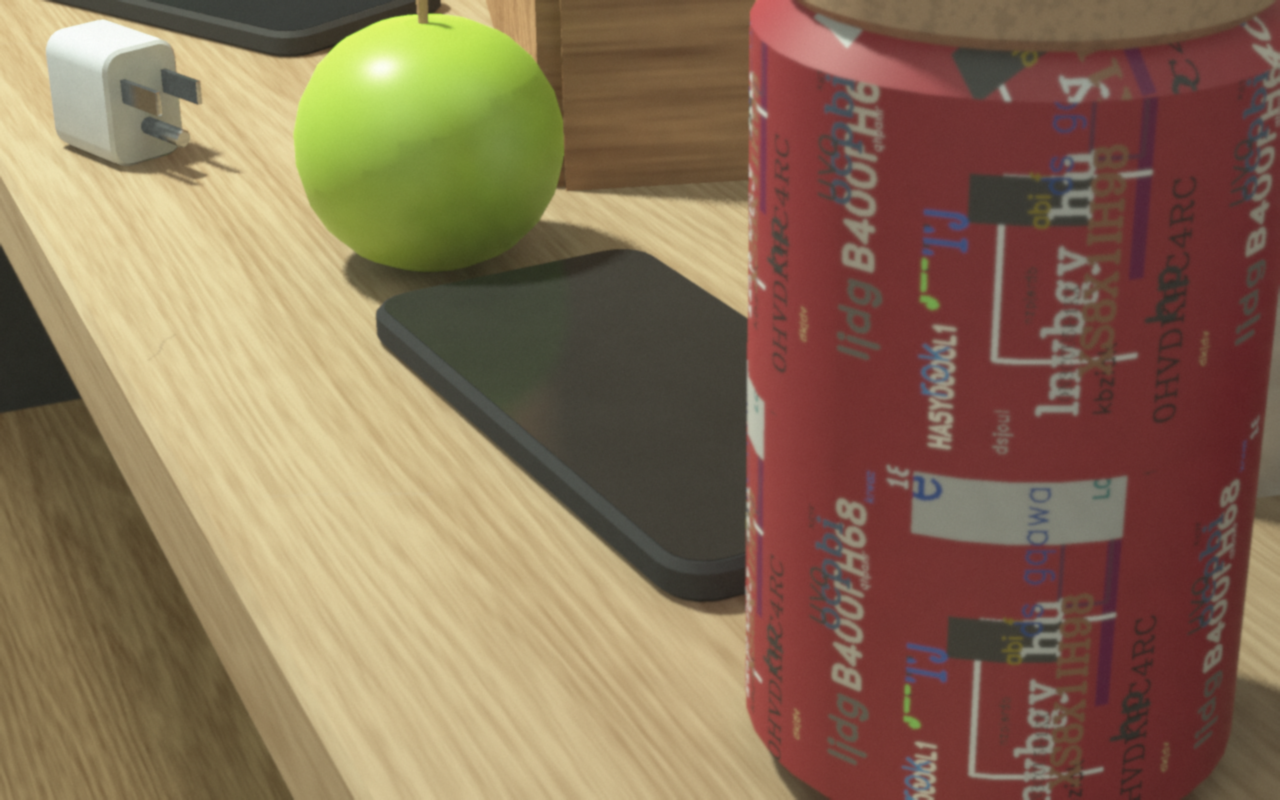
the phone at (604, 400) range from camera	47.8 cm
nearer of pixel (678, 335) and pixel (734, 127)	Pixel (678, 335)
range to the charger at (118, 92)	62.4 cm
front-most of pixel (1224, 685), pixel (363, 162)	Pixel (1224, 685)
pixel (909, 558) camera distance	33.0 cm
